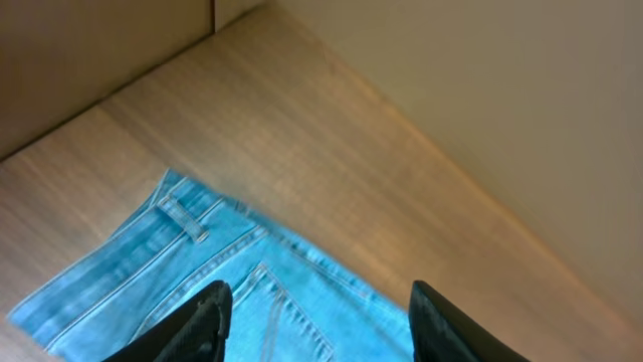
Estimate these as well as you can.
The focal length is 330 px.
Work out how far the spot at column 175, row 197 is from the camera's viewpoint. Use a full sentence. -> The camera is 34.5 cm from the spot at column 175, row 197.
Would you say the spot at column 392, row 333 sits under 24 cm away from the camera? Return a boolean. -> False
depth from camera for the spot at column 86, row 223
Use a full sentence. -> The camera is 31.5 cm from the spot at column 86, row 223.
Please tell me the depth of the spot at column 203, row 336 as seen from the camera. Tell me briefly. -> 7.6 cm, roughly.
